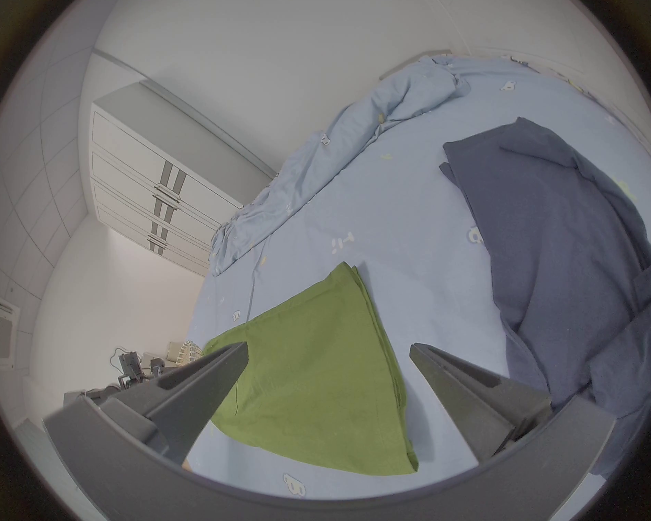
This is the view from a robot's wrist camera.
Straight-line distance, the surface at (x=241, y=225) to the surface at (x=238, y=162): 90.9 cm.
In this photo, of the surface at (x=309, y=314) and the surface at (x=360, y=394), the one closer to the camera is the surface at (x=360, y=394).
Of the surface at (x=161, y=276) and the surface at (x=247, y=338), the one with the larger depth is the surface at (x=161, y=276).
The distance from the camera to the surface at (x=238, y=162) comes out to 127.8 cm.
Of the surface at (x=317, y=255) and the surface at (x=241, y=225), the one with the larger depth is the surface at (x=241, y=225).
